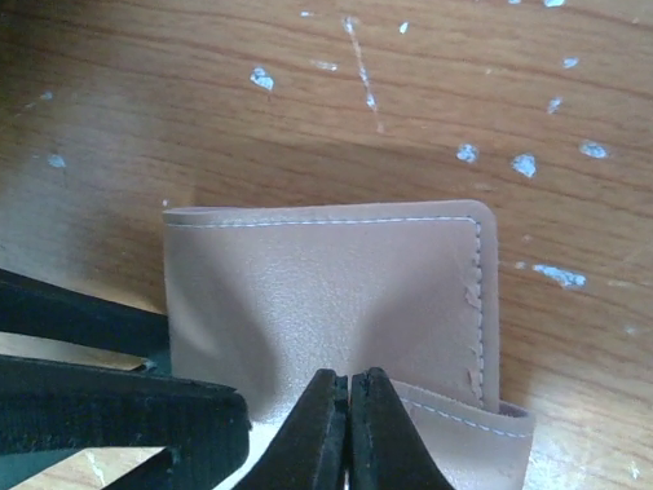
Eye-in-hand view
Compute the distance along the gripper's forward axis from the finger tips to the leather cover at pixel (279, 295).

That'd be 1.4 centimeters.

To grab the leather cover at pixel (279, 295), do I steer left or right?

left

